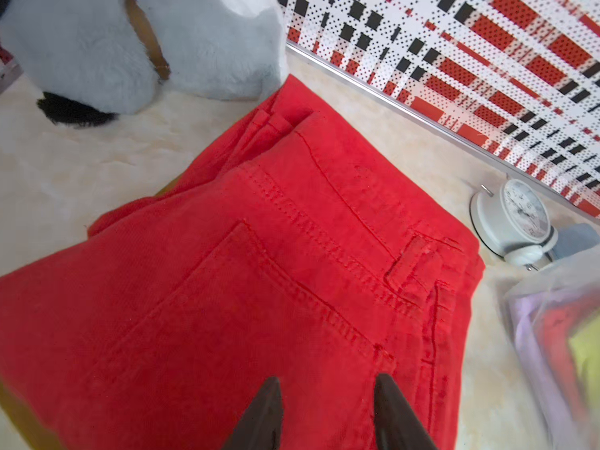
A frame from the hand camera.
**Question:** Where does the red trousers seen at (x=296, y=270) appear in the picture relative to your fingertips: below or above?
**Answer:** Above.

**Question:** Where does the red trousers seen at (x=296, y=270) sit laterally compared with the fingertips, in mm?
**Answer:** Left by 18 mm.

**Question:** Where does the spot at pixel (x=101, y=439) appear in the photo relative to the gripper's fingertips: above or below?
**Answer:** Below.

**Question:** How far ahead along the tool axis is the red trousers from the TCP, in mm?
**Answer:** ~79 mm.

